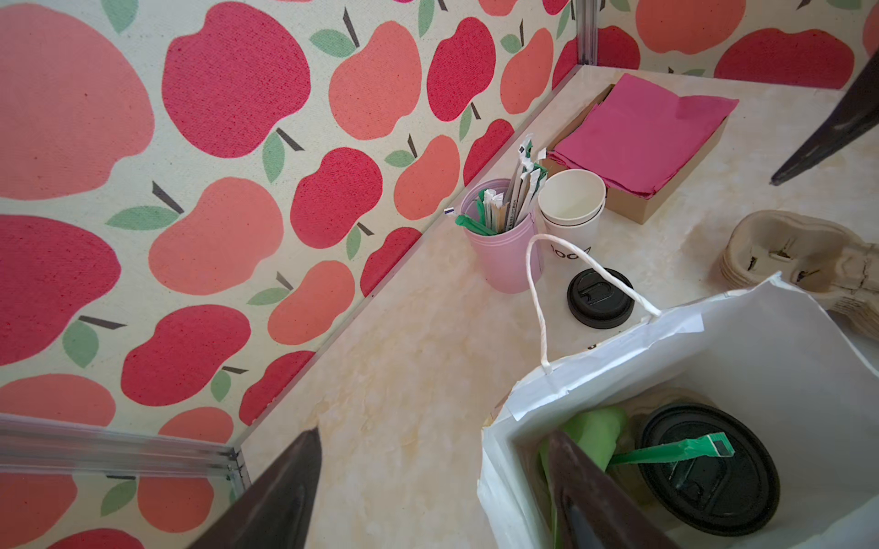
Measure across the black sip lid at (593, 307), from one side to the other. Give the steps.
Real size ≈ 6.7 cm
Edge pixels: (582, 322), (611, 284)
Size in the image = √((611 - 582)² + (322 - 284)²) = 48 px
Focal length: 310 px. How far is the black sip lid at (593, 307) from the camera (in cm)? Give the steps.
Depth = focal length · real size / size in the image = 310 · 6.7 / 48 = 43.3 cm
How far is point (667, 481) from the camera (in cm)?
24.9
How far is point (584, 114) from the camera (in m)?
0.614
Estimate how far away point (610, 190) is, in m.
0.504
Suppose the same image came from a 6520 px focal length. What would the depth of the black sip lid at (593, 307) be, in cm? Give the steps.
Depth = focal length · real size / size in the image = 6520 · 6.7 / 48 = 910.1 cm
